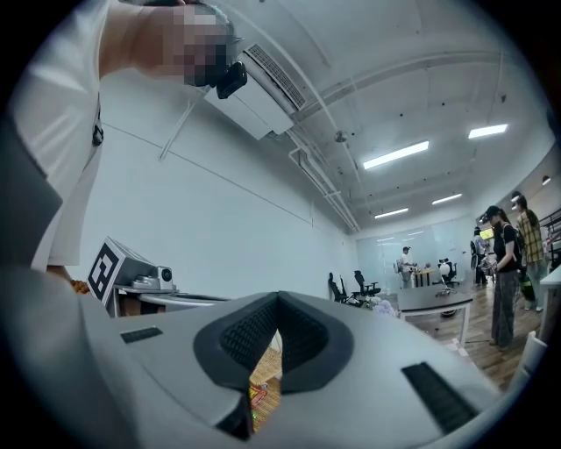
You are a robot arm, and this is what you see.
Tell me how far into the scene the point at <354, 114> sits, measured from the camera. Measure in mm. about 1653 millimetres
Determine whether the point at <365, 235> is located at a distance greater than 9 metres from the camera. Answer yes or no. no
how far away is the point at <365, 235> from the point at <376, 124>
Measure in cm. about 396.1 centimetres
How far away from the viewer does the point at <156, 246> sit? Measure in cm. about 70.6 centimetres
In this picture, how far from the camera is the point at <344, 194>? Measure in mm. about 3676 millimetres
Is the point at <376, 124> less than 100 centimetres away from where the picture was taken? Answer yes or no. no
